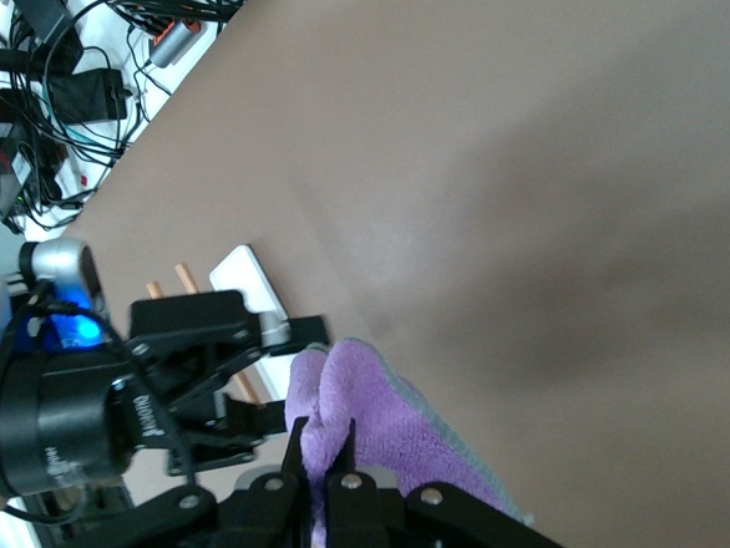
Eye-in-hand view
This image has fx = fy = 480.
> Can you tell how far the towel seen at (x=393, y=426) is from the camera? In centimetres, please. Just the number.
15.2
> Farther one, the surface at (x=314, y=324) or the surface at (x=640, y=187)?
surface at (x=640, y=187)
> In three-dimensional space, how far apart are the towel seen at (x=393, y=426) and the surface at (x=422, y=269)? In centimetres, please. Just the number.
38.7
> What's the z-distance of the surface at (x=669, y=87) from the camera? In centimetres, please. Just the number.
37.6
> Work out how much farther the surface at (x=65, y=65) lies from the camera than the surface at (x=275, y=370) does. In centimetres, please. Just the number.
15.1
